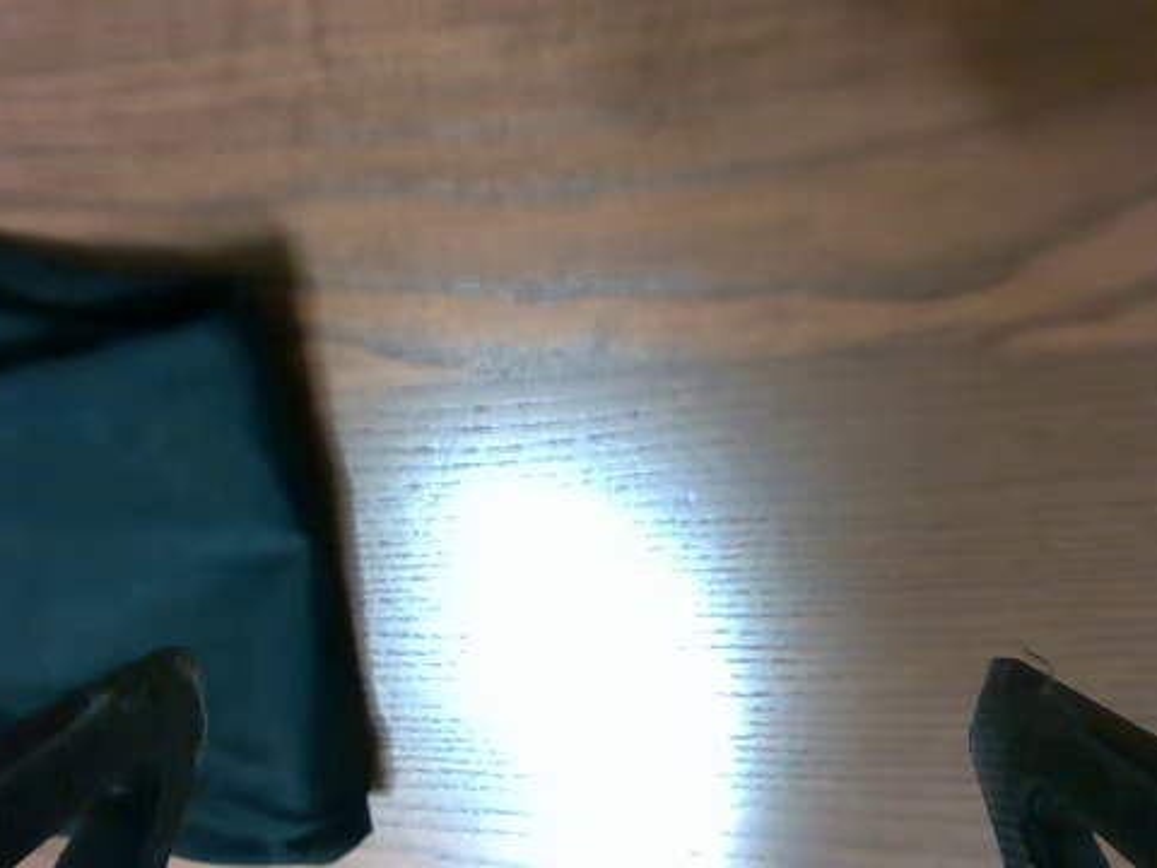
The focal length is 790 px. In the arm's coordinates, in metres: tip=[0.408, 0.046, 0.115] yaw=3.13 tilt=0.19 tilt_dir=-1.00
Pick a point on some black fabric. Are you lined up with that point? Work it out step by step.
Black fabric: at (83, 517)
Spot straight below the gripper: (639, 433)
Gap right in the image: about -0.172 m
Gap up in the image: about -0.032 m
Image right, in the arm's axes = (cos(yaw), sin(yaw)) = (cos(3.13), sin(3.13)) = (-1.000, 0.012)
Image up, in the arm's axes = (-sin(yaw), cos(yaw)) = (-0.012, -1.000)
Move = gap right * image right + gap up * image up = -0.172 * (-1.000, 0.012) + (-0.032) * (-0.012, -1.000) = (0.172, 0.030) m
New position = tip + move = (0.408, 0.046) + (0.172, 0.030) = (0.580, 0.076) m
Length of the move = sqrt(0.172^2 + 0.030^2) = 0.175 m
Lined up (within 0.02 m)? 0.175 >= 0.02, so no
